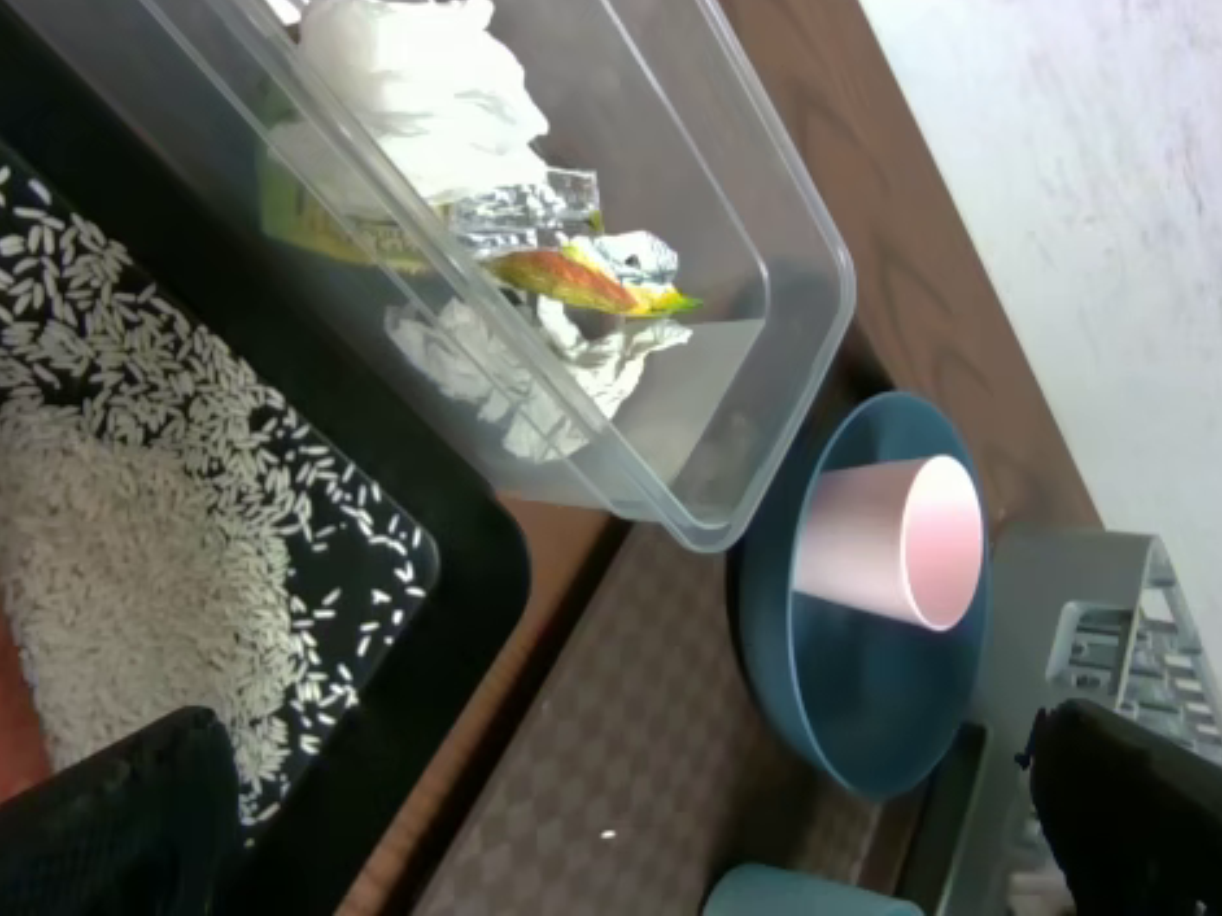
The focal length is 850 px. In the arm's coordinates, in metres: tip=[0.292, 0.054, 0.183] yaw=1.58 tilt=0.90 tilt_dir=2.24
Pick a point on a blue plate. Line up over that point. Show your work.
Blue plate: at (860, 678)
Where the gripper would land: (135, 589)
Error right in the picture ≈ 0.358 m
Error up in the picture ≈ -0.074 m
Picture right, in the arm's axes = (cos(yaw), sin(yaw)) = (cos(1.58), sin(1.58)) = (-0.009, 1.000)
Picture up, in the arm's axes = (-sin(yaw), cos(yaw)) = (-1.000, -0.009)
Move = error right * picture right + error up * picture up = 0.358 * (-0.009, 1.000) + (-0.074) * (-1.000, -0.009) = (0.071, 0.359) m
Goal = tip + move = (0.292, 0.054) + (0.071, 0.359) = (0.363, 0.413) m
Distance to move = sqrt(0.071^2 + 0.359^2) = 0.366 m
Lined up before moving (within 0.02 m)? 0.366 >= 0.02, so no
